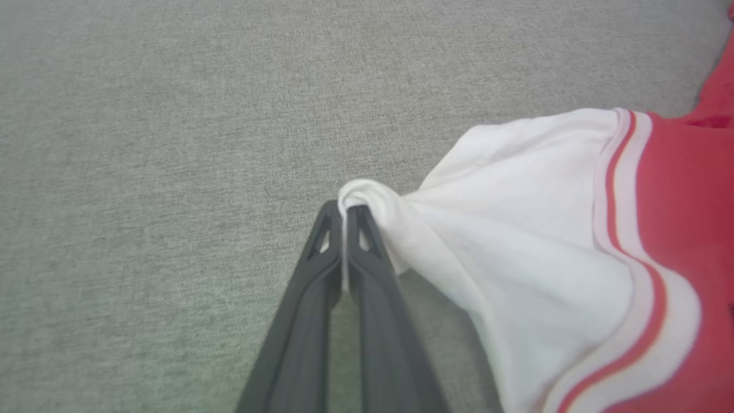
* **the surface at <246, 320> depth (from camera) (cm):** 11.5
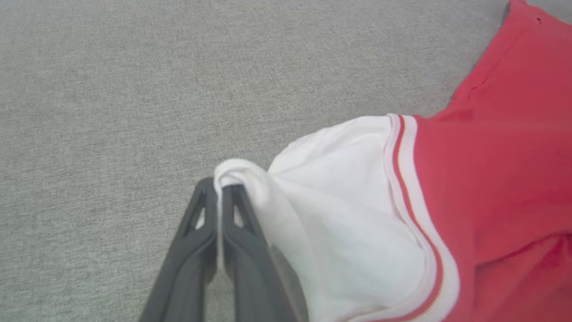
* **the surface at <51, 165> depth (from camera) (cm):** 17.0
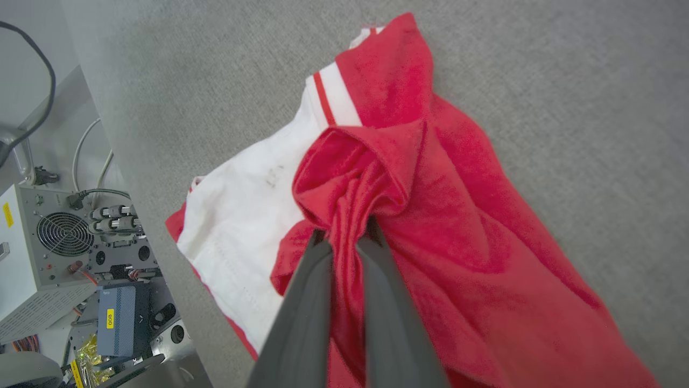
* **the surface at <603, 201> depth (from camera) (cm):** 10.9
